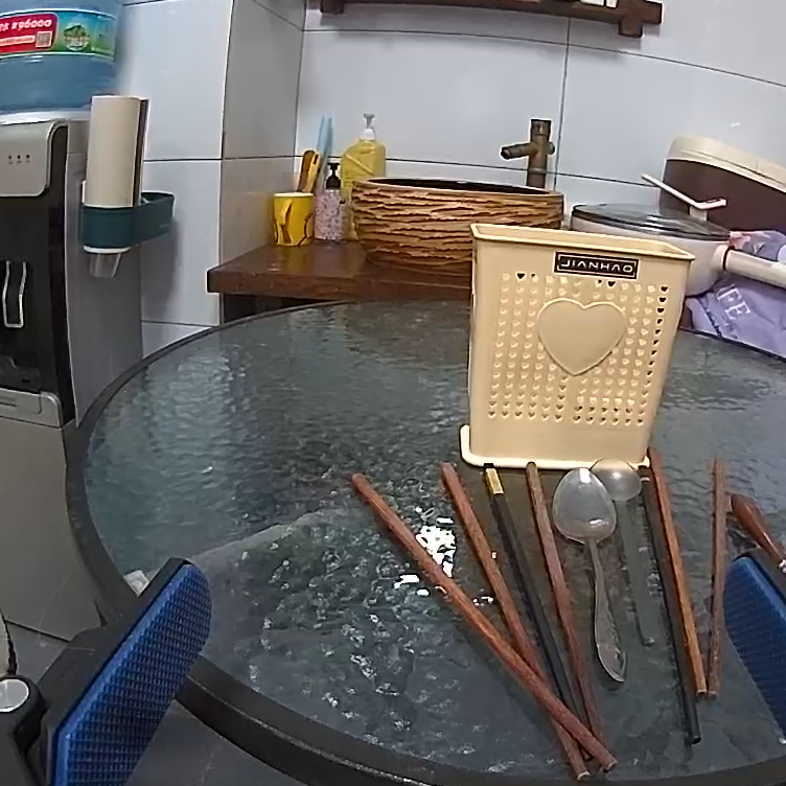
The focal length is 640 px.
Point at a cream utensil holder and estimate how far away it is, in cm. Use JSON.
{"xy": [571, 316], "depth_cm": 40.0}
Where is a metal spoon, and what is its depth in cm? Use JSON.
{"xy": [582, 509], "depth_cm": 36.3}
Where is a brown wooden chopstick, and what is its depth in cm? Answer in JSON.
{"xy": [657, 476], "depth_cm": 42.6}
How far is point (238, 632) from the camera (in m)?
0.262
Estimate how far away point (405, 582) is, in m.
0.311
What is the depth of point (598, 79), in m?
1.302
